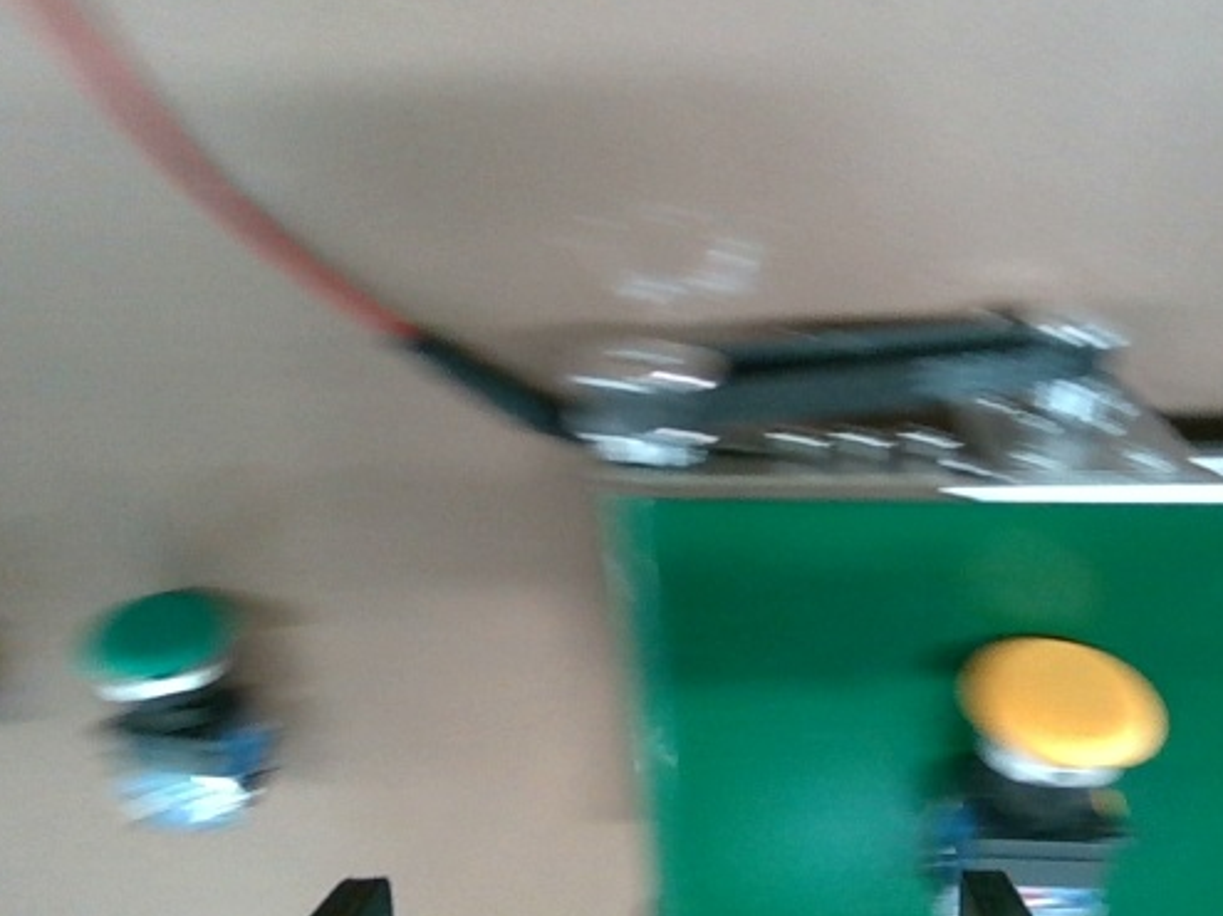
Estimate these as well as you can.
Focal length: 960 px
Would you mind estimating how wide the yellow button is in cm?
approximately 2.9 cm

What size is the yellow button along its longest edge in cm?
approximately 5.0 cm

